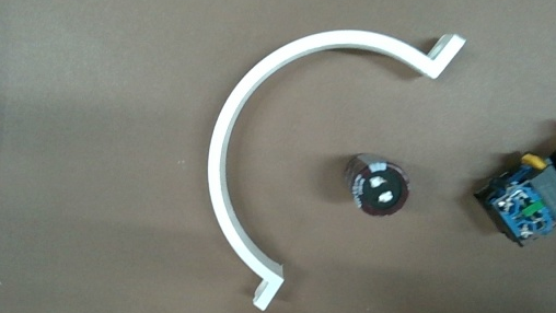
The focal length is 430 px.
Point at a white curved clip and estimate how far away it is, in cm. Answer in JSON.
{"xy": [430, 64], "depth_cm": 23.2}
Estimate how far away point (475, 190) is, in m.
0.269
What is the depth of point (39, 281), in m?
0.298
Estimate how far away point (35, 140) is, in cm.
27.9
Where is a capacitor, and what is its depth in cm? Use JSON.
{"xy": [379, 186], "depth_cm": 22.6}
